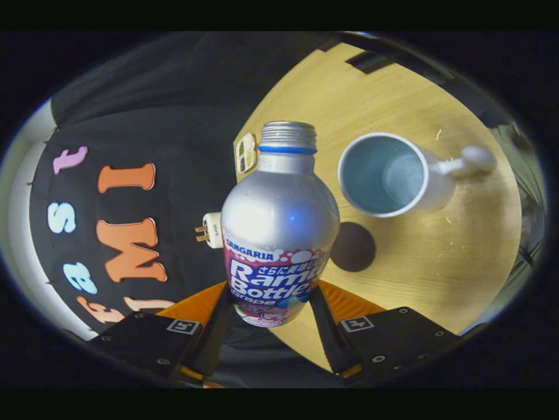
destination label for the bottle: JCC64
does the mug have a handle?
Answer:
yes, the mug has a handle.
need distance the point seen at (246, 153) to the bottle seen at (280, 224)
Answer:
0.422 m
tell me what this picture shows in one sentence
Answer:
a gripper is at a silver metal drink bottle, with a mug on a wooden table and colorful letters on black fabric nearby.
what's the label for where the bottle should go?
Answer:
JCC64
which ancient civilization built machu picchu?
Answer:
the inca built machu picchu.
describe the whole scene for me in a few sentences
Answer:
a fisheye view shows a silver bottle with a purple and white label between two gripper fingers. to the right there's a light-colored mug and a dark round patch on a pale wooden surface. to the left, orange, pink and blue letters sit on black fabric, with a white plug nearby.
